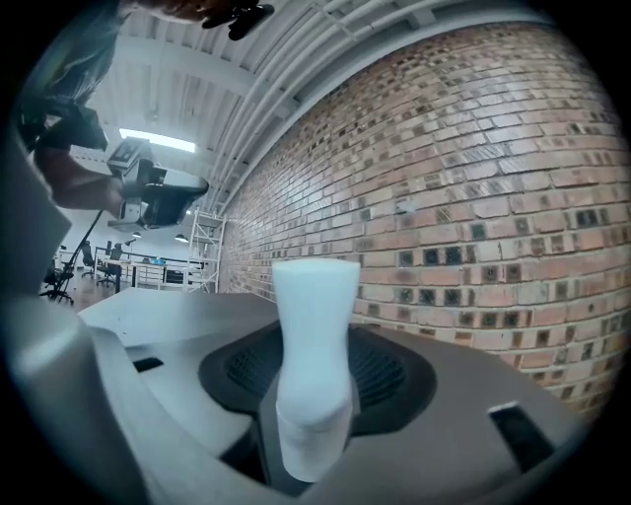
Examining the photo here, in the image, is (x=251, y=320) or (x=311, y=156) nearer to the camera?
(x=251, y=320)

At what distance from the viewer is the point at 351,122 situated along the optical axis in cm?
69.3

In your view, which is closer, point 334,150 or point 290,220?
point 334,150

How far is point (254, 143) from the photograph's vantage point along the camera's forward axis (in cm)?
208.8

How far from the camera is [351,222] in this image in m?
0.619

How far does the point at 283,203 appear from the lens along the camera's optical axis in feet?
3.536

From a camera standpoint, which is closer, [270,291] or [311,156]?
[311,156]

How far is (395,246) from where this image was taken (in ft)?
1.551

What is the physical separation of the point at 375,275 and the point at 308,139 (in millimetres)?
1077

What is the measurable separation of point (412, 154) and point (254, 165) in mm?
2138

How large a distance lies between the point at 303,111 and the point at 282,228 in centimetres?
121.3

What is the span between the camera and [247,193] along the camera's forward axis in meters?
1.913

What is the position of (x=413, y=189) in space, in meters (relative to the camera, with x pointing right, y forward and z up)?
(0.335, 0.445, 0.198)

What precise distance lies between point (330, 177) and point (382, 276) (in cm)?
56.5

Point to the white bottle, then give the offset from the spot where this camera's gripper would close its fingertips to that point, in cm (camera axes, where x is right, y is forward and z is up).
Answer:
(314, 344), offset (0.5, -2.1, -0.9)

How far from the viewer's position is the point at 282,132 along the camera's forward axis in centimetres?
142.2

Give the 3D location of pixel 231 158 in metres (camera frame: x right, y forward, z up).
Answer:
(-1.297, 1.894, 1.352)

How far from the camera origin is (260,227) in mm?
1338
